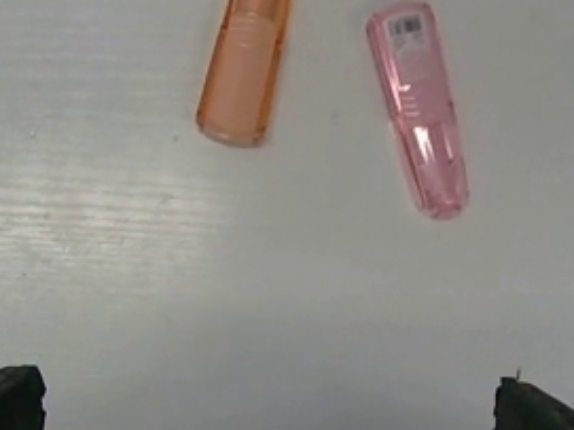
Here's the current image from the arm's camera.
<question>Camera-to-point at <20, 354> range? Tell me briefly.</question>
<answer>That's 31.5 cm.</answer>
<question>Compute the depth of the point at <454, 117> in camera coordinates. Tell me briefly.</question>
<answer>Around 33.7 cm.</answer>
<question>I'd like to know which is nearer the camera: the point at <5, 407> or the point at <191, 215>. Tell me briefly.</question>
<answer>The point at <5, 407> is in front.</answer>
